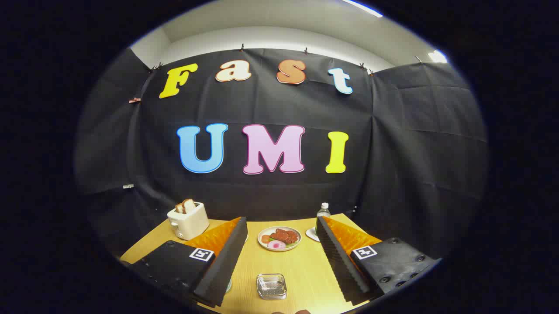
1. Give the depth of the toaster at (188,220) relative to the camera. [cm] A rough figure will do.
I'd say 48 cm.
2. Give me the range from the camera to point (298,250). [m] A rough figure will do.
Close to 0.49 m.
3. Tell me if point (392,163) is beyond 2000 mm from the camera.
no
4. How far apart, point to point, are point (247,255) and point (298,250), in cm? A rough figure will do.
Somewhere around 21 cm.
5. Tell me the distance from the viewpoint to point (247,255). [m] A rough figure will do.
0.44 m.
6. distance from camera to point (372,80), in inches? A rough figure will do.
Maybe 33 in.
